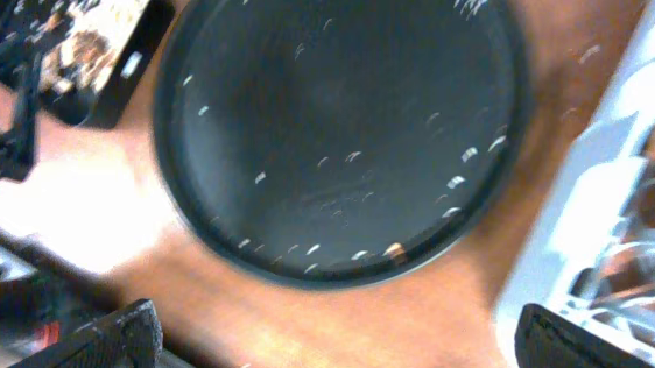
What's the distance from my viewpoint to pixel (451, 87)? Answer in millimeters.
about 335 mm

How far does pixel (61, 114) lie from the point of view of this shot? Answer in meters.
about 0.453 m

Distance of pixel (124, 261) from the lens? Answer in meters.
about 0.411 m

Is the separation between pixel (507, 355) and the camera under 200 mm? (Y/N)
N

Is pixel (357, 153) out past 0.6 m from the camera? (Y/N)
N

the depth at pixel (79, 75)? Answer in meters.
about 0.457 m

